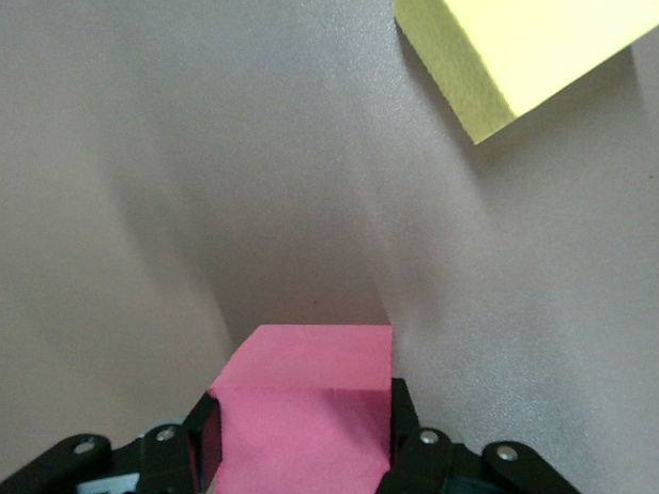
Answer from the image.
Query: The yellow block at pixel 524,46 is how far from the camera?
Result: Maybe 0.102 metres.
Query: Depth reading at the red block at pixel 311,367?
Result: About 0.139 metres.
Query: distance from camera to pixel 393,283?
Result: It's about 0.177 metres away.
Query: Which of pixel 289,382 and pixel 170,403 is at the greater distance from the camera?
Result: pixel 170,403
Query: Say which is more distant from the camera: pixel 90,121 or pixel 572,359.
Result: My answer is pixel 90,121.
